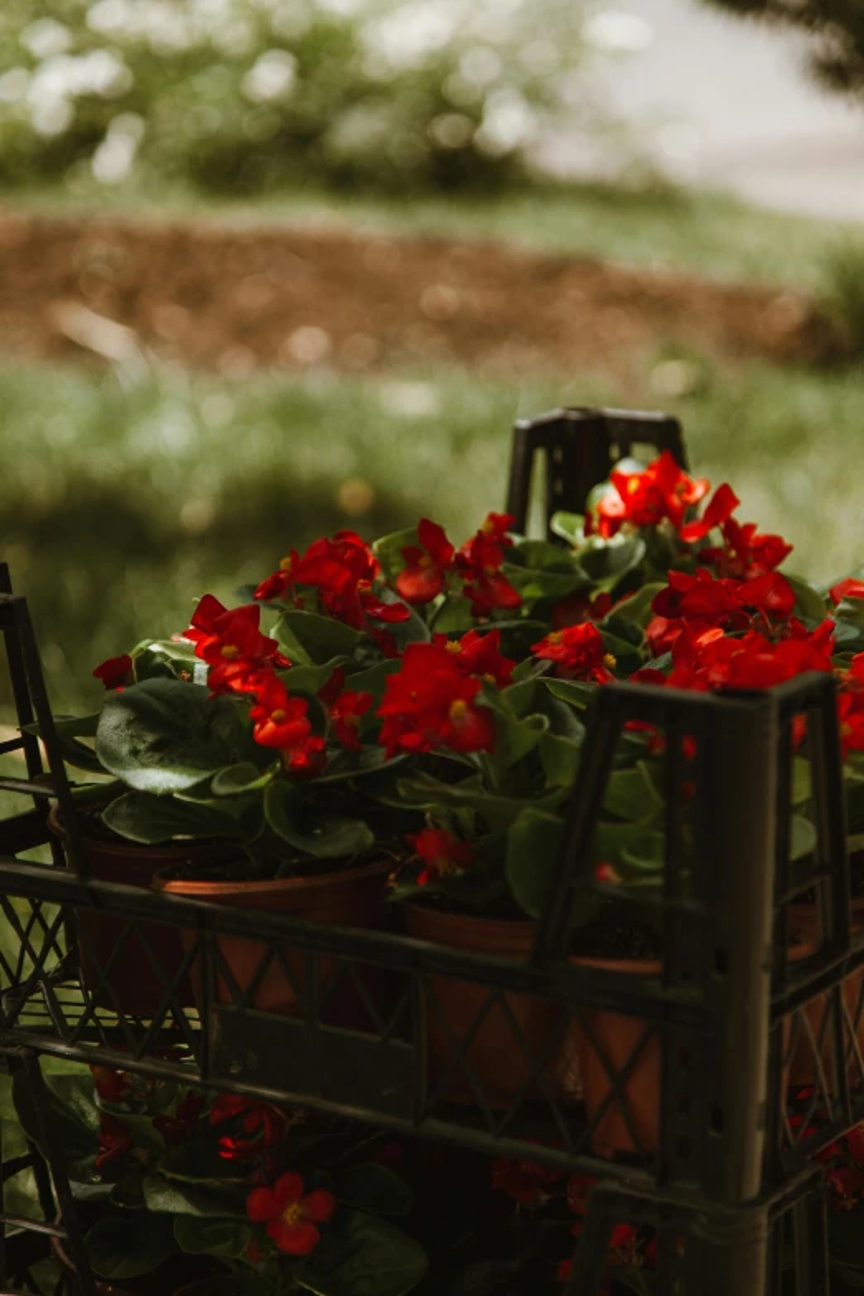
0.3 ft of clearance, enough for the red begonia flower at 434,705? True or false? true
